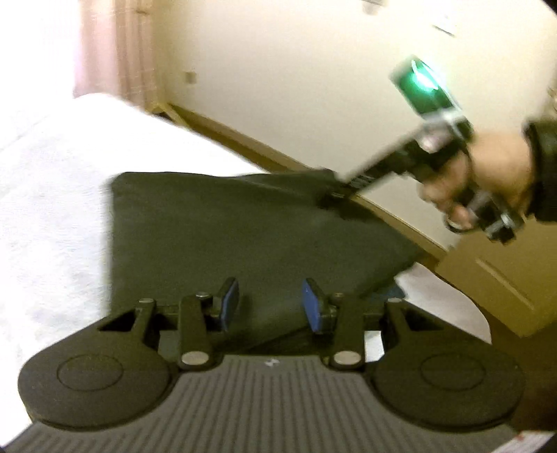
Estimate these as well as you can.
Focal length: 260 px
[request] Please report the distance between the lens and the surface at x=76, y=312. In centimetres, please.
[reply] 25.5 centimetres
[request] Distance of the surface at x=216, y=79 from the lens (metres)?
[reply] 1.366 metres
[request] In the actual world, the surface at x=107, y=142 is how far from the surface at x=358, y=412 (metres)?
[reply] 0.640 metres
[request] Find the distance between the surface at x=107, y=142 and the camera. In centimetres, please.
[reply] 47.4 centimetres
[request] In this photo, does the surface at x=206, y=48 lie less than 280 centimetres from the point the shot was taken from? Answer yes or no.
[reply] Yes
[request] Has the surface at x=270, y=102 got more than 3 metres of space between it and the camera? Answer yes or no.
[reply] No
